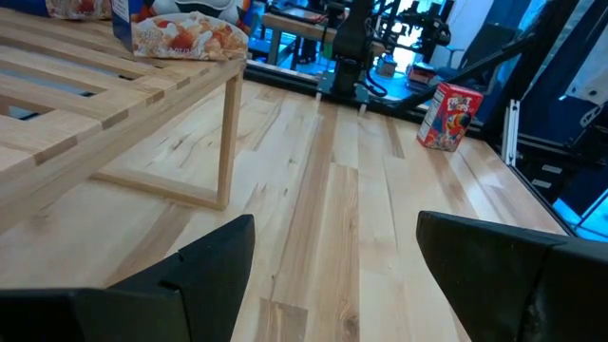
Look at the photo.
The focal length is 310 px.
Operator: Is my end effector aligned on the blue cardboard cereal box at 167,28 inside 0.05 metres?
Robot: no
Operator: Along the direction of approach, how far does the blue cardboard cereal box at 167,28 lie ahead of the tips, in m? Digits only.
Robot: 0.11
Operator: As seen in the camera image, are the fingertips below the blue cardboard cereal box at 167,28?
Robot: yes
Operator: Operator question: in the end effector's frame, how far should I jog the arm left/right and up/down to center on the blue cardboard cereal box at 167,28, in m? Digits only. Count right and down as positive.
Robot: [-0.09, -0.07]
